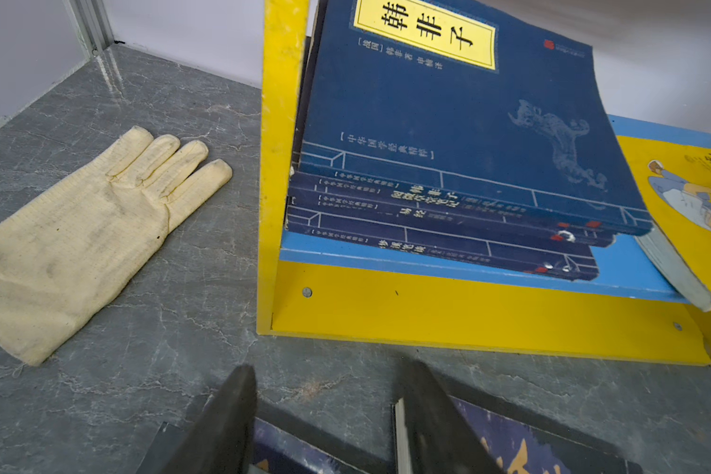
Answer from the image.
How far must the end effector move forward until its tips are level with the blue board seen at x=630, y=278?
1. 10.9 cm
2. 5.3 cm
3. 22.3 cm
1.
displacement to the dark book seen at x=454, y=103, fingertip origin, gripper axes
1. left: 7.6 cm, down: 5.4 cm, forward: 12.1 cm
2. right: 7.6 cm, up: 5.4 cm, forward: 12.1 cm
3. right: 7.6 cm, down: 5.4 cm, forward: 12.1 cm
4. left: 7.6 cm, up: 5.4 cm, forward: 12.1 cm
2.
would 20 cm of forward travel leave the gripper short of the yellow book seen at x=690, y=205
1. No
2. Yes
1.
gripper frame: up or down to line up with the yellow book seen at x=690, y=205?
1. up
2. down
2.
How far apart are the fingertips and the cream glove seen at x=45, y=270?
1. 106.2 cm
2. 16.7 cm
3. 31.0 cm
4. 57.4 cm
3.
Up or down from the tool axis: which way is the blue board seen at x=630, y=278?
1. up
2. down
2.
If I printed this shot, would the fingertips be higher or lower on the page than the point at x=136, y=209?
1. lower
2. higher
1.
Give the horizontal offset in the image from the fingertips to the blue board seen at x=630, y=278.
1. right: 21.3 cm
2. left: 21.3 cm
1.
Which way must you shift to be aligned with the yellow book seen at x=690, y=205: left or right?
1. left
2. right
2.
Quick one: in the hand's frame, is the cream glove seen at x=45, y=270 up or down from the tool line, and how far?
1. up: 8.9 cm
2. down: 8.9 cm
2.
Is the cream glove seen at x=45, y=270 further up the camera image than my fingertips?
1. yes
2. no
1.
